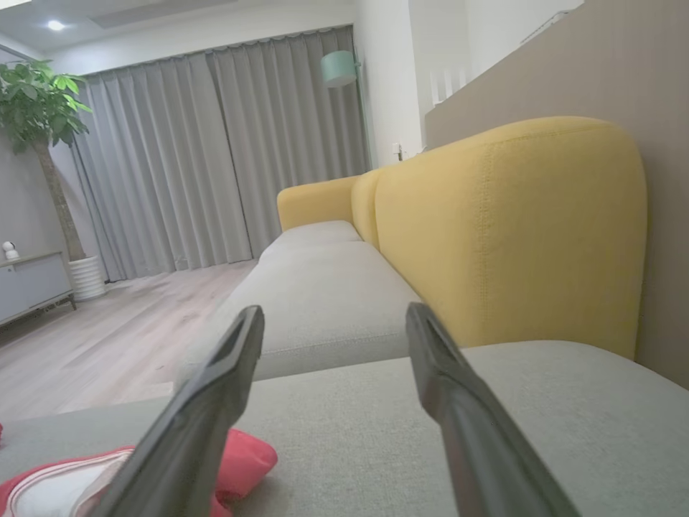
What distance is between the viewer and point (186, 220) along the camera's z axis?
3803 millimetres

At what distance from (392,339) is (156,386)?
1.079 m

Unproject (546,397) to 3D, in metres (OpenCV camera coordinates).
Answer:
(0.214, 0.147, 0.368)

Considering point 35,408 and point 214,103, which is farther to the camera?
point 214,103

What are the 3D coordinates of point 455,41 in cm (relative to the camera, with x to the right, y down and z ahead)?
(53.0, -103.9, 178.0)

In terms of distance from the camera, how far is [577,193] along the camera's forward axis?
0.575 meters

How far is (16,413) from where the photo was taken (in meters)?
1.224

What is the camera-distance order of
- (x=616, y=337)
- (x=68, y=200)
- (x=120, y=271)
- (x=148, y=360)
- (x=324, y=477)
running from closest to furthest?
(x=324, y=477)
(x=616, y=337)
(x=148, y=360)
(x=68, y=200)
(x=120, y=271)

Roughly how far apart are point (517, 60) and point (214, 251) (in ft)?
11.503

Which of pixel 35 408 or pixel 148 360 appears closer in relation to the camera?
pixel 35 408

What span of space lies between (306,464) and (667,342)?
2.157ft

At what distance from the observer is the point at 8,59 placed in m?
2.963

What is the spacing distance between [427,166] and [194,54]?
3.641 meters

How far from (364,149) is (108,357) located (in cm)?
307.1

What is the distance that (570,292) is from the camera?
1.961 feet

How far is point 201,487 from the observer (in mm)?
61

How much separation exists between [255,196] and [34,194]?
1.968 meters

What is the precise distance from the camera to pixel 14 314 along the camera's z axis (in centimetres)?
219.5

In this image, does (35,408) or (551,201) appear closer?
(551,201)

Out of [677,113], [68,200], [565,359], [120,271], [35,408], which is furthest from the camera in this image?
[120,271]

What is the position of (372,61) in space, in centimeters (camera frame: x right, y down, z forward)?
(21.5, -155.2, 291.3)

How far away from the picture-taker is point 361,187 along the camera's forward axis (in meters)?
2.085

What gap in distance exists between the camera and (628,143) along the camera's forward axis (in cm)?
58.3
